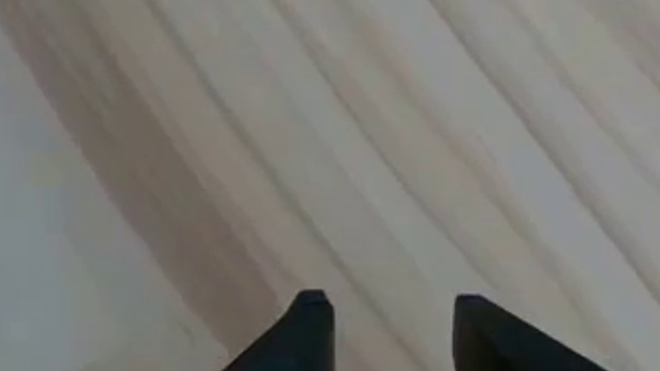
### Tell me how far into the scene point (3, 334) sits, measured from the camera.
around 8.3 in

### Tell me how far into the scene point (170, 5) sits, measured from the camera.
around 10.0 in

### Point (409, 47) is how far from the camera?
around 10.4 in

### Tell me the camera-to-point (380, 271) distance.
around 9.2 in

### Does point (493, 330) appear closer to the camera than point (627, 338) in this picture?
yes

